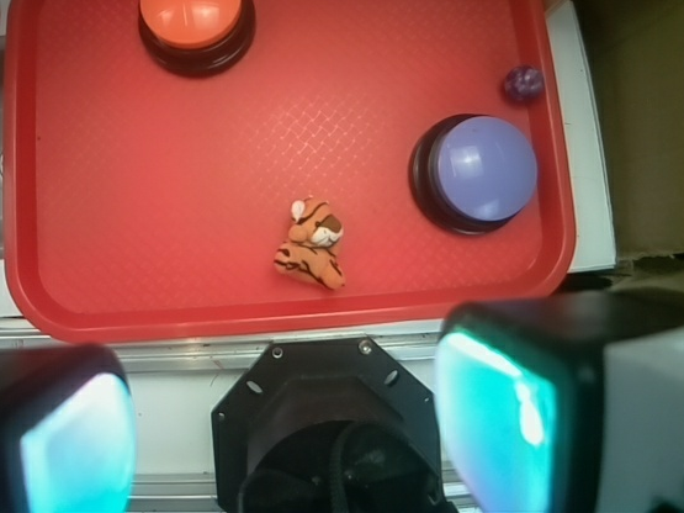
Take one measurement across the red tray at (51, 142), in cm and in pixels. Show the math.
Actual size ≈ 40.3 cm
Opposite edges: (3, 148), (558, 109)
Size in pixels = sqrt((558 - 3)^2 + (148 - 109)^2) = 556 px
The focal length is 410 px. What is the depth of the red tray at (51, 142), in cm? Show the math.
Distance from the camera = focal length * actual size / size in pixels = 410 * 40.3 / 556 = 29.7 cm
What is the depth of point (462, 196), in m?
0.264
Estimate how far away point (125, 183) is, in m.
0.289
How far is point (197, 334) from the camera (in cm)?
27.4
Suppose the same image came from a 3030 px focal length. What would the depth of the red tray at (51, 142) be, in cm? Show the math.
Distance from the camera = focal length * actual size / size in pixels = 3030 * 40.3 / 556 = 219.6 cm
